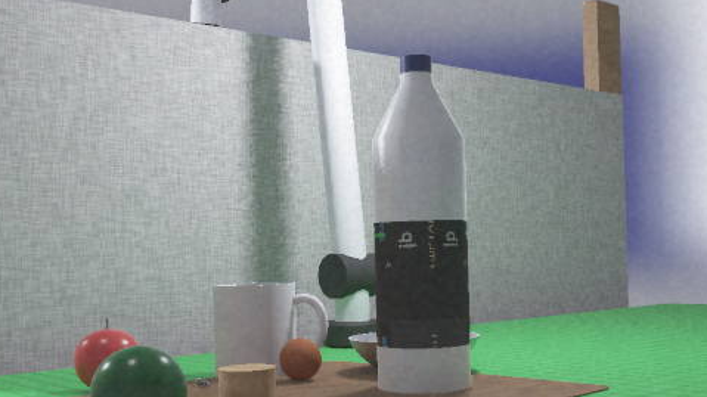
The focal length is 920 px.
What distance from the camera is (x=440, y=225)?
2.702 ft

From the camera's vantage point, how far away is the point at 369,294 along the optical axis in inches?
50.22

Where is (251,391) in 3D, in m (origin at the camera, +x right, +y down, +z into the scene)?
(-0.088, 0.167, 0.786)

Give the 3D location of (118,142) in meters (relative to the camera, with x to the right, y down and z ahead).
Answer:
(-0.323, -0.077, 1.278)

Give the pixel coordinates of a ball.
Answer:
[138,393]

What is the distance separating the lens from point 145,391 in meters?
0.610

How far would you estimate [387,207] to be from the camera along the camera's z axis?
0.836 meters

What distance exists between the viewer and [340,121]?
4.205 ft

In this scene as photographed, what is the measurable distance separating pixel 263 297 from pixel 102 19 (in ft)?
1.756

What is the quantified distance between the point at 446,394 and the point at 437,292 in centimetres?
9.1

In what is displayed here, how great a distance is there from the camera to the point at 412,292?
819 millimetres

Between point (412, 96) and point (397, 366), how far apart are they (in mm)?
248

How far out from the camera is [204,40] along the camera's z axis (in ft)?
4.520

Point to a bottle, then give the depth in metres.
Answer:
(421, 241), 0.820 metres

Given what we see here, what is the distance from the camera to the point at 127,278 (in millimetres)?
1272

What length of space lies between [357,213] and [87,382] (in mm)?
497

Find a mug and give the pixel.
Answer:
(259, 322)
